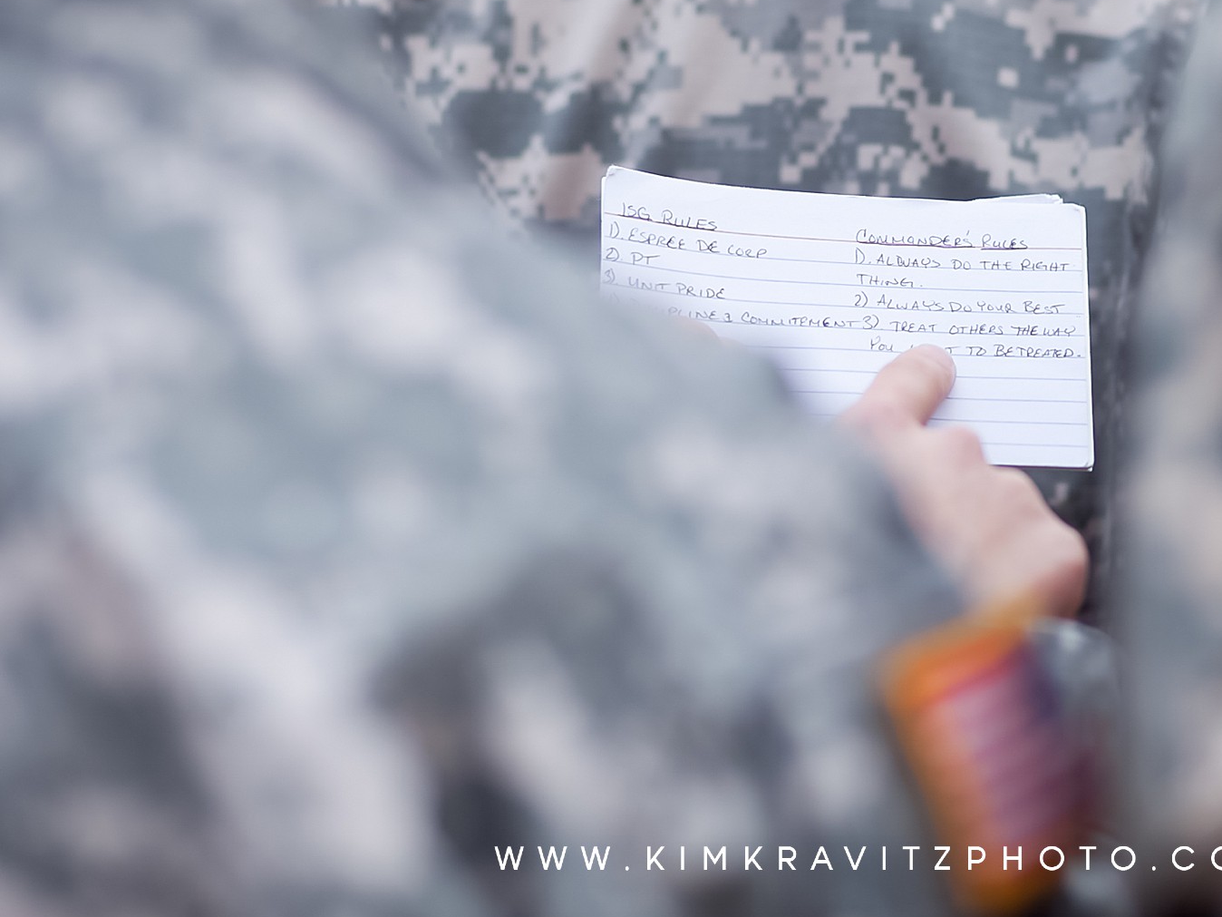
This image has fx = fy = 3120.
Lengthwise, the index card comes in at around 13 cm.
